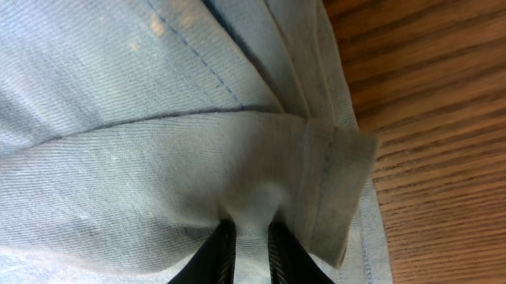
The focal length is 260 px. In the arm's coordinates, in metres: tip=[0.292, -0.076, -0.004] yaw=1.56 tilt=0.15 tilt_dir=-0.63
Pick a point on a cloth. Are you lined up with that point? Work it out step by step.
Cloth: at (178, 123)
Where the gripper would land: (250, 234)
Error right in the image ≈ -0.021 m
Error up in the image ≈ 0.044 m
Image right, in the arm's axes = (cos(yaw), sin(yaw)) = (cos(1.56), sin(1.56)) = (0.011, 1.000)
Image up, in the arm's axes = (-sin(yaw), cos(yaw)) = (-1.000, 0.011)
Move = error right × image right + error up × image up = -0.021 × (0.011, 1.000) + 0.044 × (-1.000, 0.011) = (-0.044, -0.021) m
New position = tip + move = (0.292, -0.076) + (-0.044, -0.021) = (0.248, -0.097) m
Distance to move = √((-0.044)² + (-0.021)²) = 0.049 m
Lined up (within 0.02 m)? 0.049 ≥ 0.02, so no
